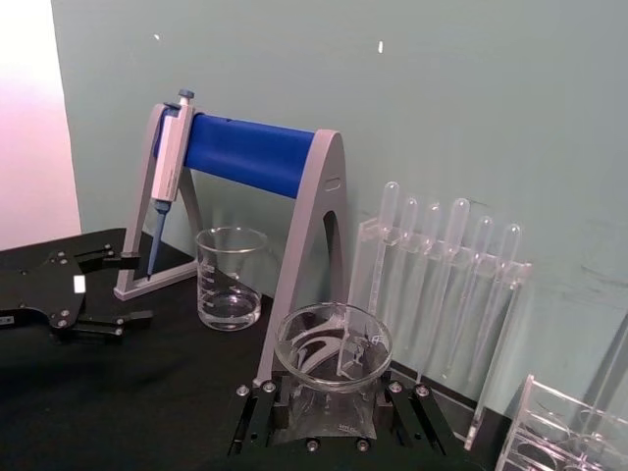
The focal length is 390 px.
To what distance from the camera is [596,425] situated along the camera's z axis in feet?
1.147

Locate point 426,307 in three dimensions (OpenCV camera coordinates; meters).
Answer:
(0.130, 0.082, 0.438)

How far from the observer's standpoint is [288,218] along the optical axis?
0.547 metres

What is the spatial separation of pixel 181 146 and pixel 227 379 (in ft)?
0.915

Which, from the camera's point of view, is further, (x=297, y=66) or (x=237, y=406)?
(x=297, y=66)

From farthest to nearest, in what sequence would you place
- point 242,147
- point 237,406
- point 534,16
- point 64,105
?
1. point 64,105
2. point 242,147
3. point 534,16
4. point 237,406

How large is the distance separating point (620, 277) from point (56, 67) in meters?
1.086

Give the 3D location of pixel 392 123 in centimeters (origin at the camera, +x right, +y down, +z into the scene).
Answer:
(8.7, -12.3, 42.0)

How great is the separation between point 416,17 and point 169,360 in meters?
0.454

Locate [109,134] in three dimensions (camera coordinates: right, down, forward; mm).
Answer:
(-430, -215, 816)

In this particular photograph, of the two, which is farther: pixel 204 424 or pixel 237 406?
pixel 204 424

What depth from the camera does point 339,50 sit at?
17.30 inches

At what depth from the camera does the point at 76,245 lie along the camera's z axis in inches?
27.73

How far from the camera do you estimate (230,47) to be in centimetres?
54.4

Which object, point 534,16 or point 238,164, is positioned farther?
point 238,164

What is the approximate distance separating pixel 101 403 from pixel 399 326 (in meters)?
0.331

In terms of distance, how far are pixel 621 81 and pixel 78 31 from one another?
3.040ft

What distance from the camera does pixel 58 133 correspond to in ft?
2.990

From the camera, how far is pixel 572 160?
12.78 inches

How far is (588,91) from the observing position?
308mm

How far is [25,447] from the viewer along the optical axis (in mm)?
328

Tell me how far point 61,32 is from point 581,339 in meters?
1.078

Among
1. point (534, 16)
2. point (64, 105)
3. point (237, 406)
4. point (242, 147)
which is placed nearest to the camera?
point (237, 406)
